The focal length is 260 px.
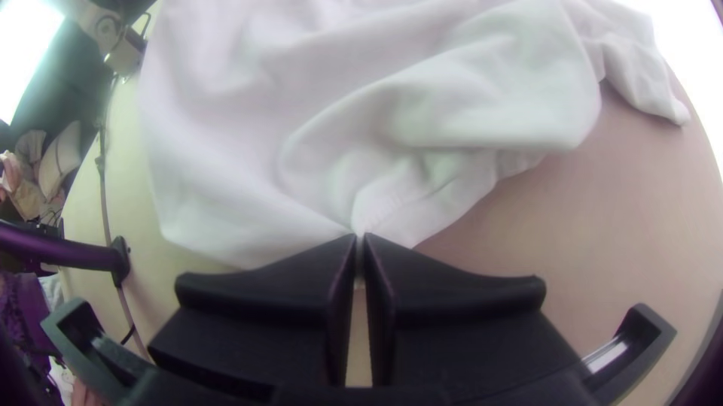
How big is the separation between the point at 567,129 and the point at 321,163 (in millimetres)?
135

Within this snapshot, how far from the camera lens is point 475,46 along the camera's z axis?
0.133m

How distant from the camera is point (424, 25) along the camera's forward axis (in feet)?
0.485

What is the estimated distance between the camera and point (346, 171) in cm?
13.5

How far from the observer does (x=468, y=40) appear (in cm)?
13.9

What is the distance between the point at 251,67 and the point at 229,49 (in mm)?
33

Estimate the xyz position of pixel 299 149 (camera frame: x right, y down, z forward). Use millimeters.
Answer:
(-34, -13, 138)

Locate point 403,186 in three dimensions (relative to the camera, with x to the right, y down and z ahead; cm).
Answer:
(2.1, 0.7, 12.9)

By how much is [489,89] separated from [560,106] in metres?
0.044

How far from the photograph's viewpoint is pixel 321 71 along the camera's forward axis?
0.487ft

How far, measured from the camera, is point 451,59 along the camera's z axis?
132mm

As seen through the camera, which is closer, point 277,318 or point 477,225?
point 277,318

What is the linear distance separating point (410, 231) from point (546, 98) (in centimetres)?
10.8

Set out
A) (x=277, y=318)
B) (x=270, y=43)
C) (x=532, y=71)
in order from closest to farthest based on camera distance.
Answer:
(x=277, y=318) → (x=532, y=71) → (x=270, y=43)

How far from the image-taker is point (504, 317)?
0.036 meters

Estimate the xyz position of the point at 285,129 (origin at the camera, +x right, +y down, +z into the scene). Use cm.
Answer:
(-4.5, -2.5, 14.7)

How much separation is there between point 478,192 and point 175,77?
0.736ft

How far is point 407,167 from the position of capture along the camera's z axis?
0.132 meters

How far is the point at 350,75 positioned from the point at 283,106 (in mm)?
45

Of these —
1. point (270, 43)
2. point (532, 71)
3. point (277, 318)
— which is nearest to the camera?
point (277, 318)

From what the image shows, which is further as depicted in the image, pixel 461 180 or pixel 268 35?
pixel 268 35

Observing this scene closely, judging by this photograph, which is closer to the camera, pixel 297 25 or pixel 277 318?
pixel 277 318

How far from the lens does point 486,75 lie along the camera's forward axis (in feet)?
0.416
